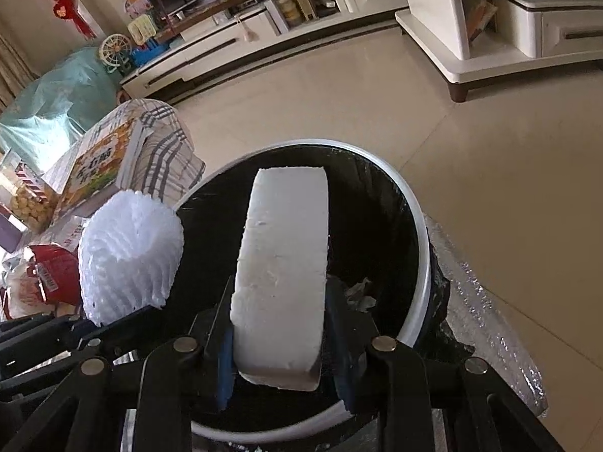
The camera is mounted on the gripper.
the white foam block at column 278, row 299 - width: 2.8 centimeters.
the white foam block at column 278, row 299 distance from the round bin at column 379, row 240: 14.2 centimeters.
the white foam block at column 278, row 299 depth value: 9.1 centimeters.
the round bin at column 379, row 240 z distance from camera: 21.4 centimeters.
